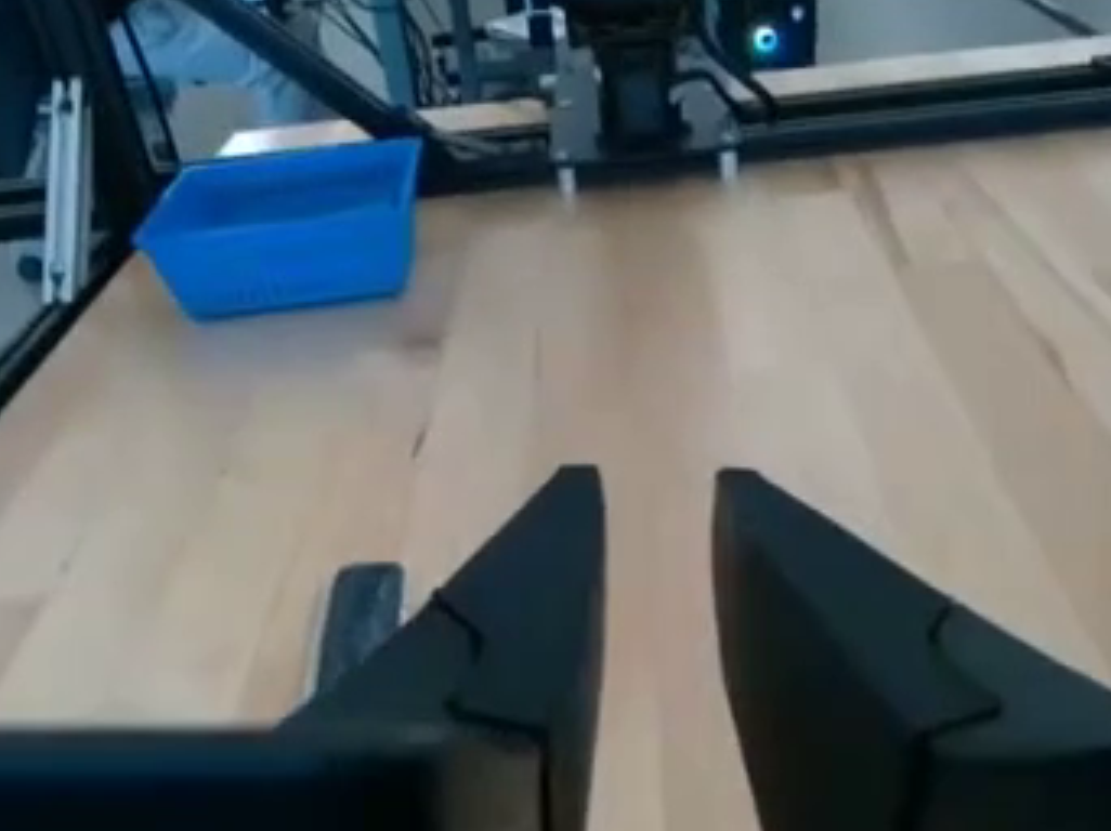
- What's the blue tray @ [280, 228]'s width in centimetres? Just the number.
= 14.8
